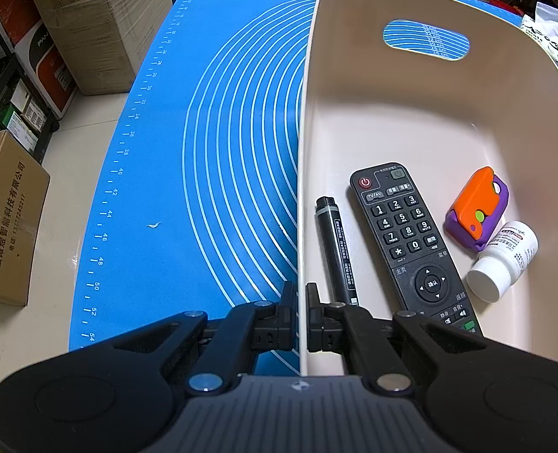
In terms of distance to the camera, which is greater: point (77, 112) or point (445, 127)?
Point (77, 112).
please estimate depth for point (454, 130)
266 millimeters.
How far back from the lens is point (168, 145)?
257 millimeters.
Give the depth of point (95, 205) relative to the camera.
237 millimeters.
